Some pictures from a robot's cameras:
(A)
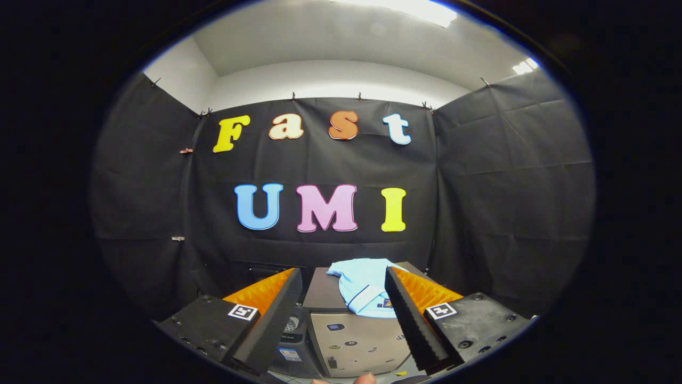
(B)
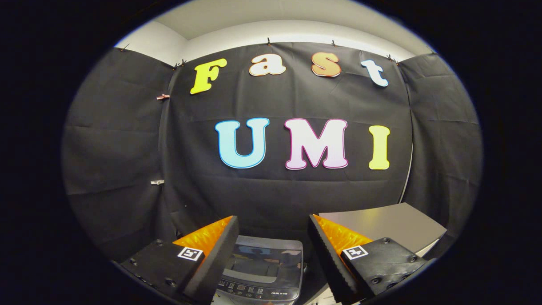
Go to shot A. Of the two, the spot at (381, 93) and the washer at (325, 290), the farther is the spot at (381, 93).
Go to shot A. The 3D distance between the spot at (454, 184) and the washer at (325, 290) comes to one hundred seven centimetres.
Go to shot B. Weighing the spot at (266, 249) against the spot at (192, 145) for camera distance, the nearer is the spot at (266, 249).
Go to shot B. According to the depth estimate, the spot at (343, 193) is thirty-one centimetres from the camera.
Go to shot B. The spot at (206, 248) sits seven centimetres from the camera.
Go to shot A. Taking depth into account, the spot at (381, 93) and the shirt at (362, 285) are one hundred seventy-nine centimetres apart.
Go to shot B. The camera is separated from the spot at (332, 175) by thirty-one centimetres.
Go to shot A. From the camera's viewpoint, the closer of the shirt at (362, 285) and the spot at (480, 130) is the shirt at (362, 285).
